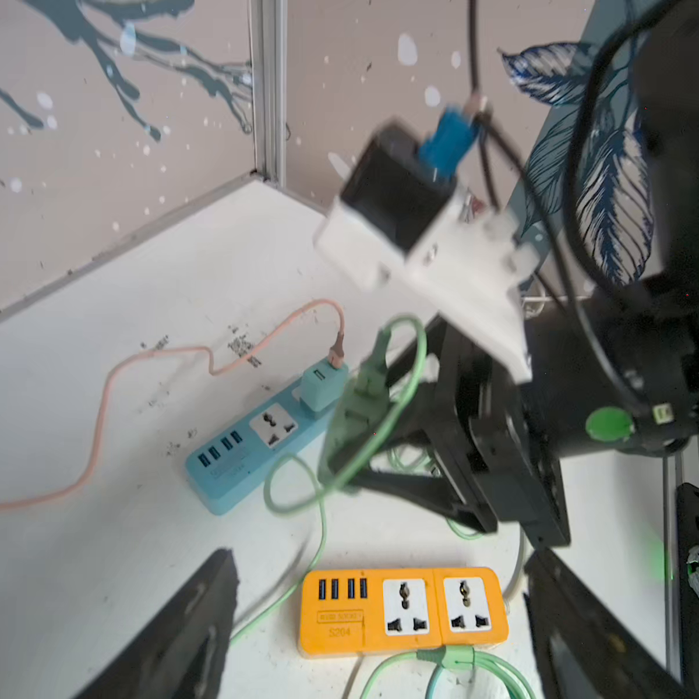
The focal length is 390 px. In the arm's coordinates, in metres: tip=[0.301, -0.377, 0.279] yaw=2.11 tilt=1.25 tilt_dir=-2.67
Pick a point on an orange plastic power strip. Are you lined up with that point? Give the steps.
Orange plastic power strip: pixel (403, 610)
Spot straight below the gripper: (314, 687)
Gap right in the picture: about 0.060 m
Gap up in the picture: about 0.041 m
Picture right, in the arm's axes = (cos(yaw), sin(yaw)) = (cos(2.11), sin(2.11)) = (-0.513, 0.858)
Picture up, in the arm's axes = (-sin(yaw), cos(yaw)) = (-0.858, -0.513)
Move = gap right * picture right + gap up * picture up = 0.060 * (-0.513, 0.858) + 0.041 * (-0.858, -0.513) = (-0.066, 0.030) m
New position = tip + move = (0.301, -0.377) + (-0.066, 0.030) = (0.235, -0.347) m
Distance to move = sqrt((-0.066)^2 + 0.030^2) = 0.072 m
Lined up (within 0.02 m)? 0.072 >= 0.02, so no
